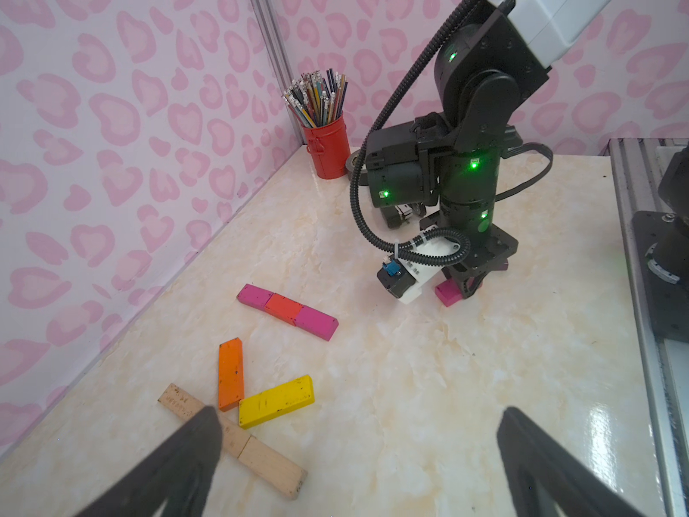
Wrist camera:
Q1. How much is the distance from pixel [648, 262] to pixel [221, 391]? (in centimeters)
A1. 56.4 centimetres.

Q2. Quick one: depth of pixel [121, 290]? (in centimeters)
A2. 53.6 centimetres.

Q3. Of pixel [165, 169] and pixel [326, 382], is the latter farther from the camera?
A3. No.

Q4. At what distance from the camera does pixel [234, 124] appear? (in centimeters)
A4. 66.6 centimetres.

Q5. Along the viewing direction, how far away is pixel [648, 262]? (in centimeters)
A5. 34.4 centimetres.

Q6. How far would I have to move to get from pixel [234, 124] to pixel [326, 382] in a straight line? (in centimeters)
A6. 56.9 centimetres.

